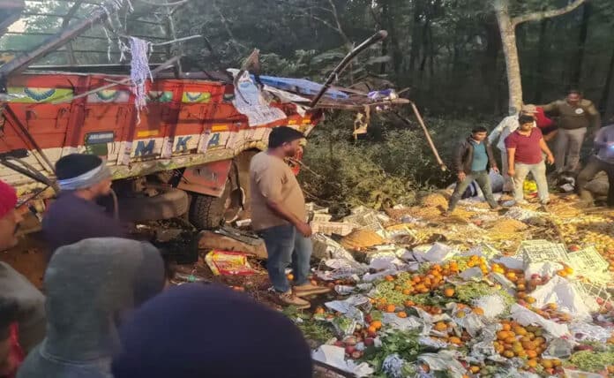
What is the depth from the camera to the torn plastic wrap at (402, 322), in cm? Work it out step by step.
Edge pixels: (383, 319), (422, 325)
Real span parallel to the image plane ≈ 34.4 cm
Apparent span = √((422 − 383)² + (325 − 319)²) = 39 px
Focal length ≈ 500 px
Distance = focal length × real span ÷ apparent span = 500 × 34.4 ÷ 39 = 441.0 cm
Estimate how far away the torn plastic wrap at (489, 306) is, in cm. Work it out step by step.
Edge pixels: (473, 305), (506, 305)
Real span parallel to the image plane ≈ 28.6 cm
Apparent span = 506 − 473 = 33 px
Distance = focal length × real span ÷ apparent span = 500 × 28.6 ÷ 33 = 433.3 cm
